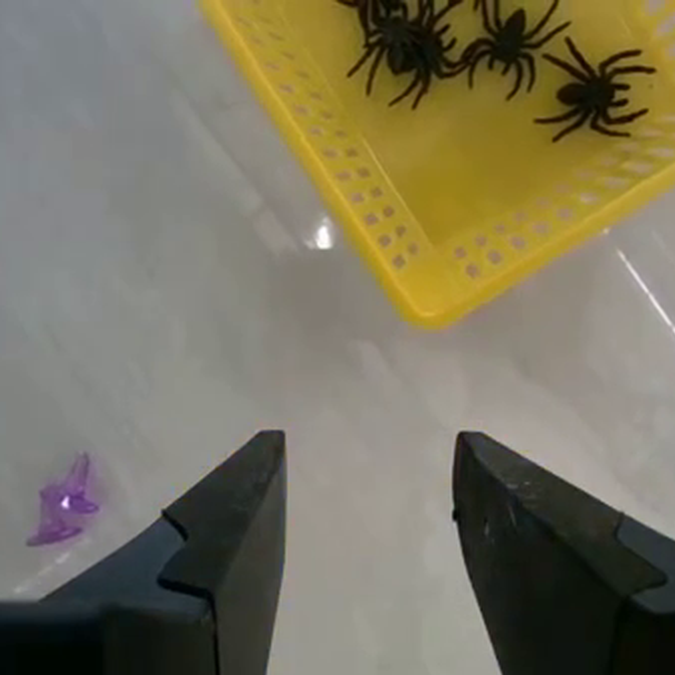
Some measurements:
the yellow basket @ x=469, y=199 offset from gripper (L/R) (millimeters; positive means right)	36
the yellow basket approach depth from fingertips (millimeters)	117
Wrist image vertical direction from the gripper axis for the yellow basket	up
